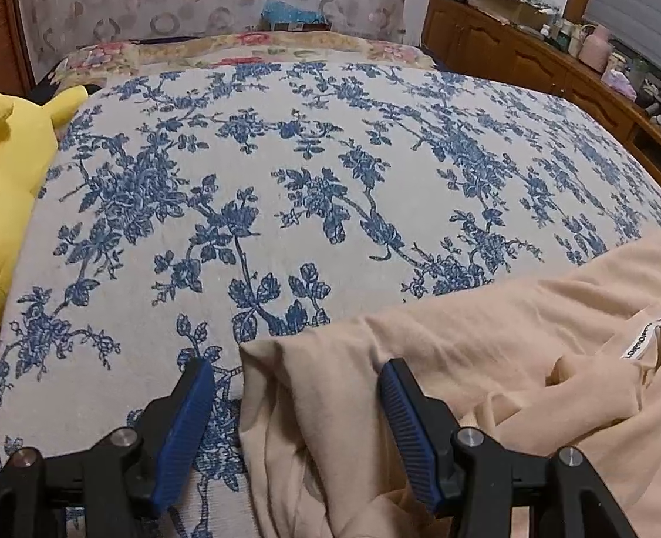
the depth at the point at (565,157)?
0.289 metres.

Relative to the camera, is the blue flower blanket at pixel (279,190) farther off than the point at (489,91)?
No.

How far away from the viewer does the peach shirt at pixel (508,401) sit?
0.111 metres.

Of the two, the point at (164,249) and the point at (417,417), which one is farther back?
The point at (164,249).

